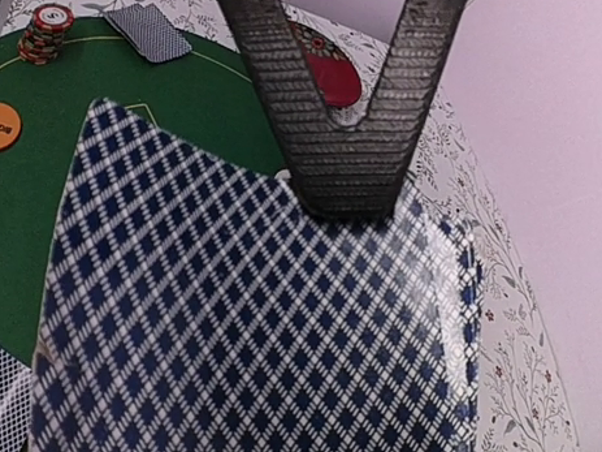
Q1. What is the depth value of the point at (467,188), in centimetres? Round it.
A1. Maybe 63 cm.

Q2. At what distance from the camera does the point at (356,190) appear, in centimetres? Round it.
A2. Somewhere near 7 cm.

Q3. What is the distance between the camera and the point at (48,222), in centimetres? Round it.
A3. Around 29 cm.

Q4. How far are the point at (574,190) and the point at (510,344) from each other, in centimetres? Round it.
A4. About 24 cm.

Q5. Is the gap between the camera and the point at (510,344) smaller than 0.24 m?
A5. no

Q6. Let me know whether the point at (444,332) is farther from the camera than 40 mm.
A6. yes

